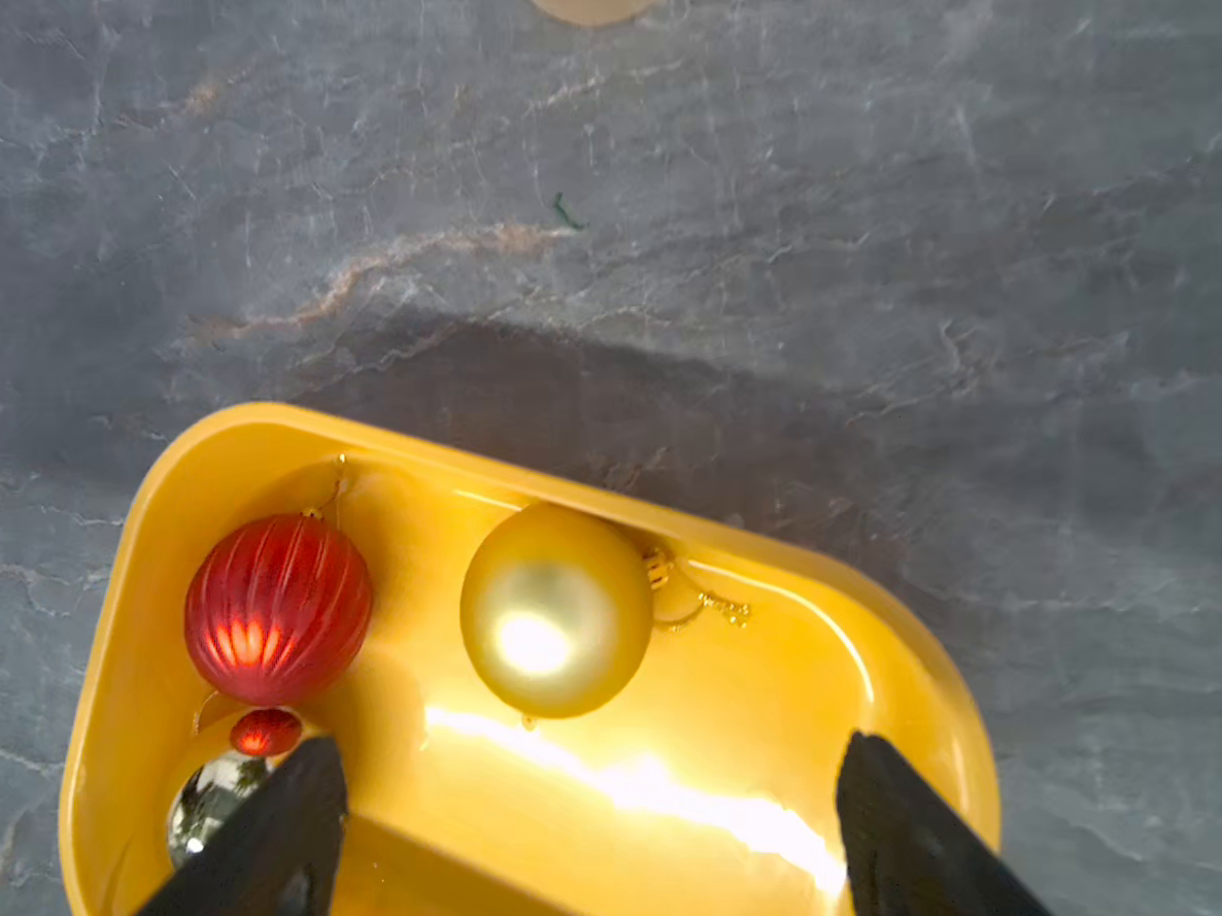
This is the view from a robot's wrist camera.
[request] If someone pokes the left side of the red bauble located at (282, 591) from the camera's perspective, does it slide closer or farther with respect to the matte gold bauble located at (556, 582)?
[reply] closer
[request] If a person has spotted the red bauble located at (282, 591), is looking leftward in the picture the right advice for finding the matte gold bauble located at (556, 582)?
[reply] no
